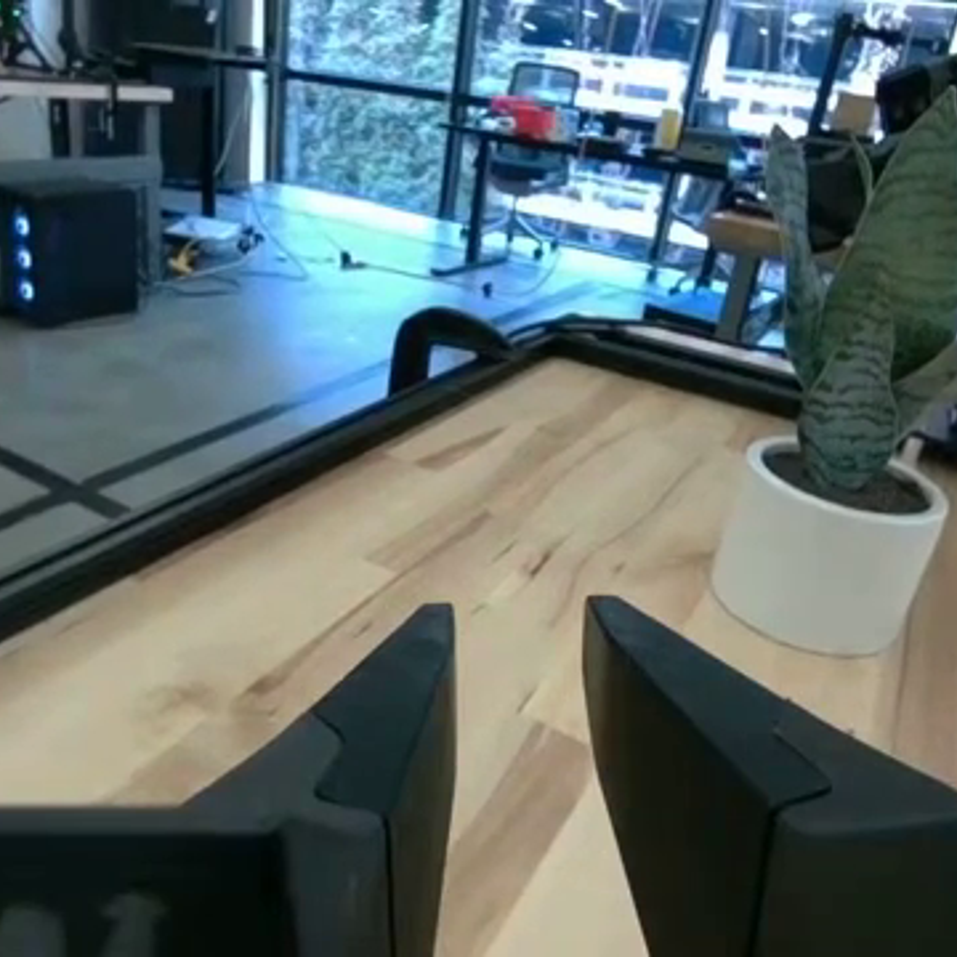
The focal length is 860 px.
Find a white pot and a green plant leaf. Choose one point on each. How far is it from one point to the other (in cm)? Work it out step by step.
White pot: at (820, 562), depth ≈ 39.0 cm
Green plant leaf: at (785, 158), depth ≈ 39.6 cm
Offset in the image plane ≈ 18.7 cm
Depth offset = 39.6 - 39.0 = 0.6 cm
Total distance = √(offset in the image plane² + depth offset²) = √(18.7² + 0.6²) = 18.7 cm
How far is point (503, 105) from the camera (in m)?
4.55
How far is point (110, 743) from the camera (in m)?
0.31
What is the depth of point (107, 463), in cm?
245.2
